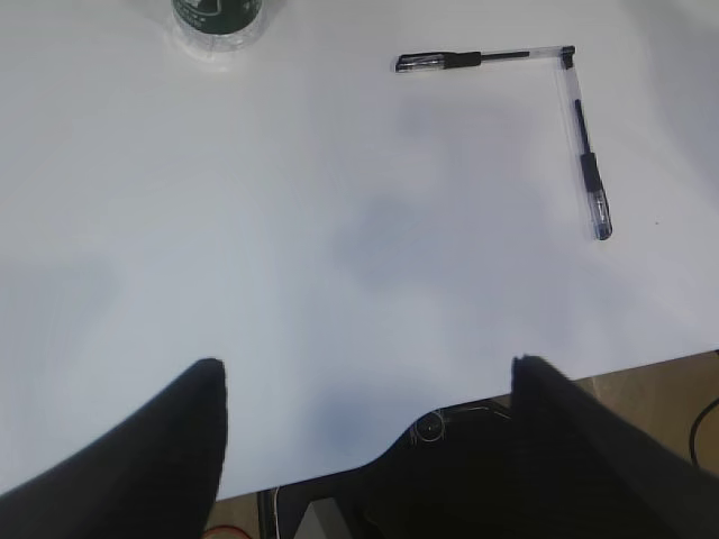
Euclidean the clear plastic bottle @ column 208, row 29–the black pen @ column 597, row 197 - 12.0 in
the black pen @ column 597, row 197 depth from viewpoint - 16.7 in
